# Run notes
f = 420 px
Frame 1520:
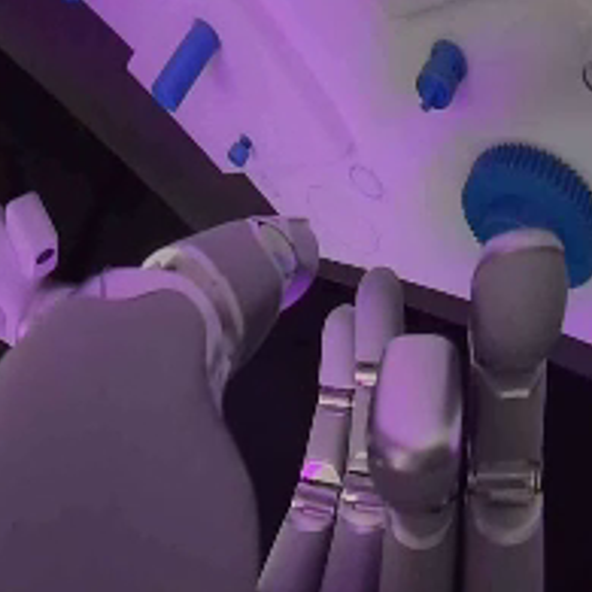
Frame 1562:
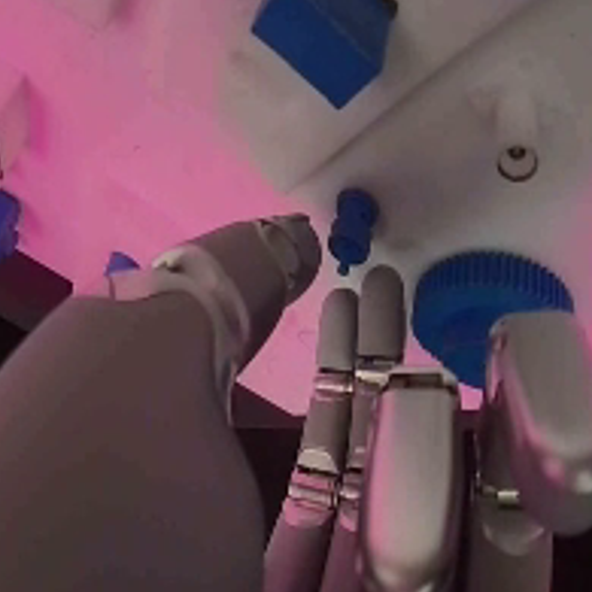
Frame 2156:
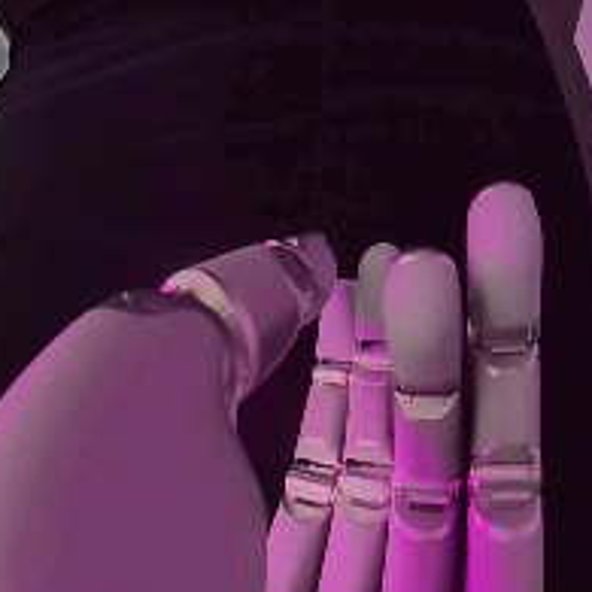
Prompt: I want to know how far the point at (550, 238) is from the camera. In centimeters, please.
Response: 61.8 cm

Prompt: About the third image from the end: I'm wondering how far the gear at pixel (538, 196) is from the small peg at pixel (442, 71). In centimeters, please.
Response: 5.1 cm

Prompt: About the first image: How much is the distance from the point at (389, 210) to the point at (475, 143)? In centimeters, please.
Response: 8.5 cm

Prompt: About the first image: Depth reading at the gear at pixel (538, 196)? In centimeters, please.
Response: 14.1 cm

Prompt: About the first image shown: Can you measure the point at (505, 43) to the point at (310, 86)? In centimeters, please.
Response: 9.8 cm

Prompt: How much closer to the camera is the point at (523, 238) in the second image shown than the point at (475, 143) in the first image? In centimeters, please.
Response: 4.0 cm

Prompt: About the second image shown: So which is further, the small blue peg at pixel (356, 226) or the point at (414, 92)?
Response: The small blue peg at pixel (356, 226)

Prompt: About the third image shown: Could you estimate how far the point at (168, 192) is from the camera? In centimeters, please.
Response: 81.5 cm

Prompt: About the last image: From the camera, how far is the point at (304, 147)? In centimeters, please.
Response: 77.9 cm

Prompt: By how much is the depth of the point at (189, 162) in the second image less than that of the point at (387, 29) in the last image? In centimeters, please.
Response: 72.7 cm

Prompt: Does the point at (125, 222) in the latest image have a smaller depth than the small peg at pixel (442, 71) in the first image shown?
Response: No

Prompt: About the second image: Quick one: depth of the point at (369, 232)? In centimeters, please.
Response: 12.7 cm

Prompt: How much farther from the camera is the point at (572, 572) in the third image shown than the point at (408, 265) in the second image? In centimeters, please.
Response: 28.4 cm

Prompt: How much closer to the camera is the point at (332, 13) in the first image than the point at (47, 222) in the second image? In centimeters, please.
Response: 5.8 cm

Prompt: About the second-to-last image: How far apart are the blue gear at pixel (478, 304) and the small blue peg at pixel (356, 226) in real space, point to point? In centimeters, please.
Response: 4.7 cm

